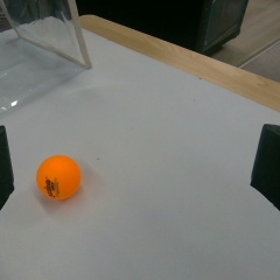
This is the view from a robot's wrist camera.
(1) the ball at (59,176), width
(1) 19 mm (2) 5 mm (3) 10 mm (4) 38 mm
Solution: 4
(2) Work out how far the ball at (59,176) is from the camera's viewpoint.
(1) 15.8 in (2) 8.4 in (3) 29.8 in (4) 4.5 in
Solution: 2
